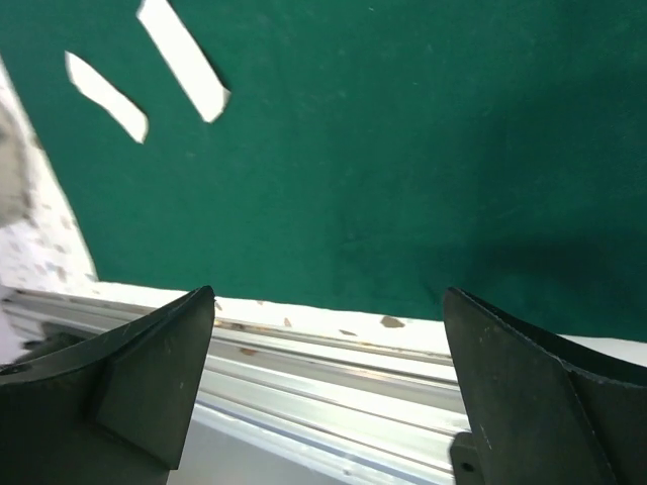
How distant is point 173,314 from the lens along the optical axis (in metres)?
0.112

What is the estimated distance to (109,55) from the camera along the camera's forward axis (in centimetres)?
24.7

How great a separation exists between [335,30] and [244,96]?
0.203 feet

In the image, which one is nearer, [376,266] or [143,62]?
[376,266]

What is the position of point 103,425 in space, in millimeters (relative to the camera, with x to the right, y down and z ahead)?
(-45, 35, 78)

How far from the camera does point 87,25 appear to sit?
0.248 meters

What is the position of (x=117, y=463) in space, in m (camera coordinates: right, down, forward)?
(-0.045, 0.045, 0.083)

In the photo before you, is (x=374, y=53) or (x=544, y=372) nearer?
(x=544, y=372)

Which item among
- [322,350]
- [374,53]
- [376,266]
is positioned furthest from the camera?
[322,350]

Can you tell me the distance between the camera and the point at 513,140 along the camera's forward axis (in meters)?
0.139

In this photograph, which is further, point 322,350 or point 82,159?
point 82,159

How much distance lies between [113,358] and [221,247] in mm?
183

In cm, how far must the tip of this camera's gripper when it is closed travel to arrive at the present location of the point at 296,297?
9.3

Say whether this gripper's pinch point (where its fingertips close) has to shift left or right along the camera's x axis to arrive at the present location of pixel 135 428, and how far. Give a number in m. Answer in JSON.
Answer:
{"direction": "left", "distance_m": 0.043}

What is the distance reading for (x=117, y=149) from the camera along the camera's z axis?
0.938 ft

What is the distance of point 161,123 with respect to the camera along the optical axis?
0.807 feet

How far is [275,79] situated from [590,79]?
12.7cm

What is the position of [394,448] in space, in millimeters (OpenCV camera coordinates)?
(40, 126, 250)

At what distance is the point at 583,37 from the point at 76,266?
0.481m

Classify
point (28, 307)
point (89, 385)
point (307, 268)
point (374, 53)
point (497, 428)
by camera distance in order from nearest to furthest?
point (89, 385), point (497, 428), point (374, 53), point (307, 268), point (28, 307)

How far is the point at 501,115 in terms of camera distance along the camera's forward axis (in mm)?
138

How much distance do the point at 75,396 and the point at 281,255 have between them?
16.5cm

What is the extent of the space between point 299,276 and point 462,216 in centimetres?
10.3

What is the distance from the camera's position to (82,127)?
301 mm

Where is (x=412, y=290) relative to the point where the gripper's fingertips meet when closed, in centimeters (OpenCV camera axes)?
(4.0, 0.2, 4.0)

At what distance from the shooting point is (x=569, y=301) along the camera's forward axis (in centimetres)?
15.1

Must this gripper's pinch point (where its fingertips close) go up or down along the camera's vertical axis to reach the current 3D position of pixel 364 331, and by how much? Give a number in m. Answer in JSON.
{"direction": "down", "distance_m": 0.029}
